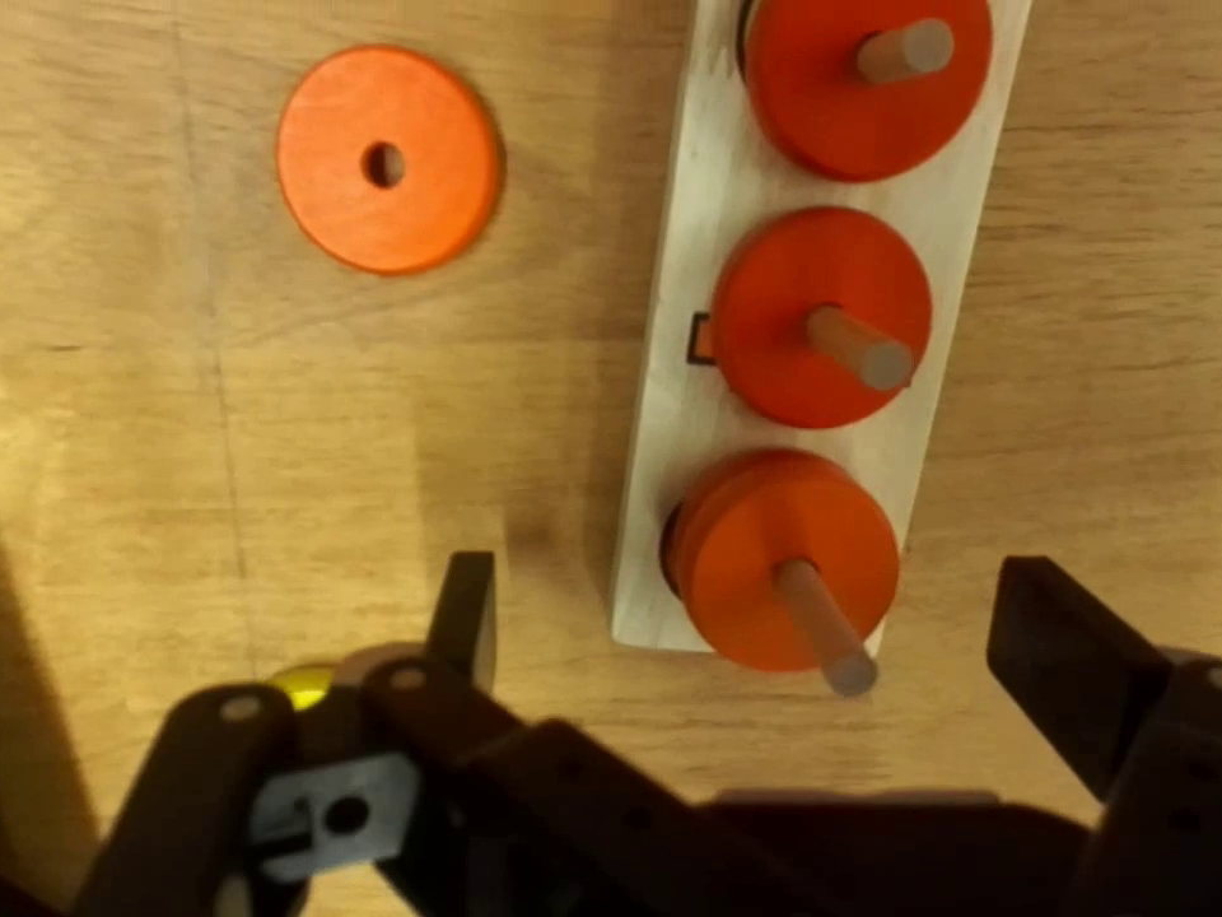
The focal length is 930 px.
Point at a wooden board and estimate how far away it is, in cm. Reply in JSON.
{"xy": [660, 623], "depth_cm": 18.6}
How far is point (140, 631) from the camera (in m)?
0.195
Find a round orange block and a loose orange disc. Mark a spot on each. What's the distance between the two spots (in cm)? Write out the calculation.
Round orange block: pixel (760, 573), depth ≈ 16.1 cm
Loose orange disc: pixel (388, 161), depth ≈ 16.5 cm
Difference across the image ≈ 9.7 cm
Depth difference = 16.5 - 16.1 = 0.4 cm
Distance = sqrt(difference across the image^2 + depth difference^2) = sqrt(9.7^2 + 0.4^2) = 9.7 cm
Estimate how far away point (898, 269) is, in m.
0.154
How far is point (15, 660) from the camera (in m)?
0.196
